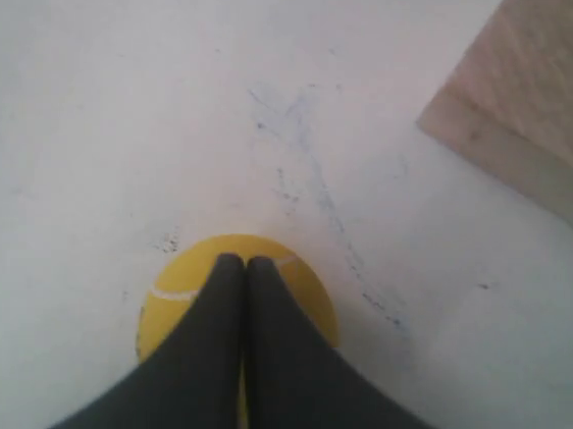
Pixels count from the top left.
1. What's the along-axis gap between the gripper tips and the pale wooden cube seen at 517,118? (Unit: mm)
9 mm
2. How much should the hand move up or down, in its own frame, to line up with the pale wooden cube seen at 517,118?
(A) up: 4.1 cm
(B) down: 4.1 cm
(A)
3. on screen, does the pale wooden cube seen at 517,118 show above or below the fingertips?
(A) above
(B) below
(A)
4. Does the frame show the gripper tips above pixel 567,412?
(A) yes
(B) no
(A)
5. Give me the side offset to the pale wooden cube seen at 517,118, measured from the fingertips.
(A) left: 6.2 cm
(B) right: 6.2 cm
(B)
